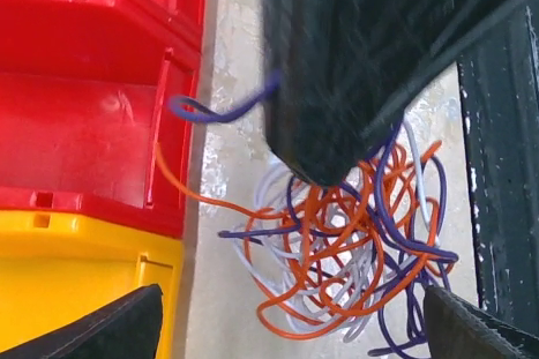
In this shot, the vertical image direction of the yellow plastic bin @ <23, 274> with respect to the red plastic bin @ <59, 75> is down.
The correct sideways move for the gripper to line up with the red plastic bin @ <59, 75> is to the left.
To line up with the yellow plastic bin @ <23, 274>, the gripper should sidestep left.
